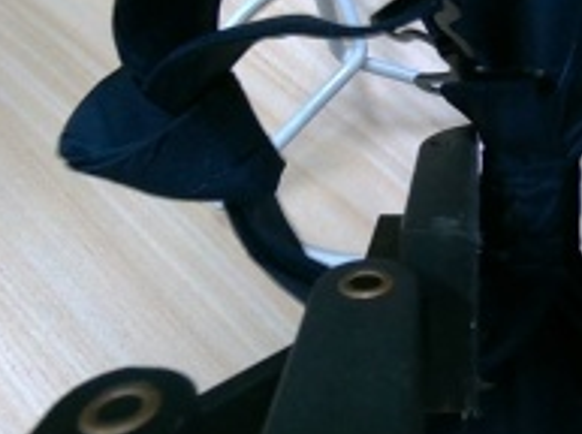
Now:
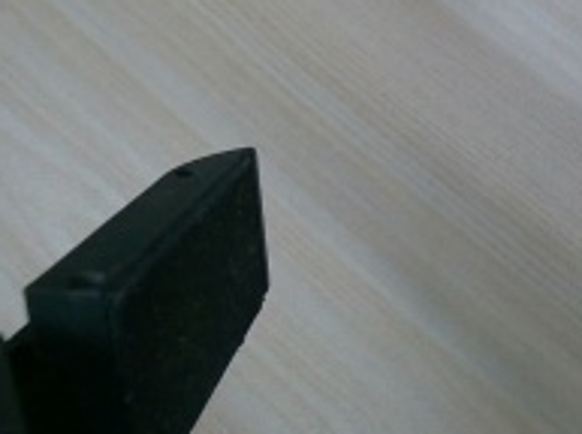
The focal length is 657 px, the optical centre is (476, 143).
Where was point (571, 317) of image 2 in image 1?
out of view
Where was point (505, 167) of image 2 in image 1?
out of view
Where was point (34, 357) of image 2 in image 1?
on the gripper
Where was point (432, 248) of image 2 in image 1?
out of view
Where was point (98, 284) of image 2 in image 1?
on the gripper
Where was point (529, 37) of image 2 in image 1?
out of view
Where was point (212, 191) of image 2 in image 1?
on the gripper
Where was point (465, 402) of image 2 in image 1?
out of view
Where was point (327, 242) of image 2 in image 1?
out of view
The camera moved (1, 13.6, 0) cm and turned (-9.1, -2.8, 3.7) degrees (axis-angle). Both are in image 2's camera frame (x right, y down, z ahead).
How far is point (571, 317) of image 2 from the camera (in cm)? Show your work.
In image 1: out of view, so can't triangulate
Depth ~ 18.6 cm
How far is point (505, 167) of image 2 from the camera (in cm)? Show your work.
In image 1: out of view, so can't triangulate
Depth ~ 19.7 cm
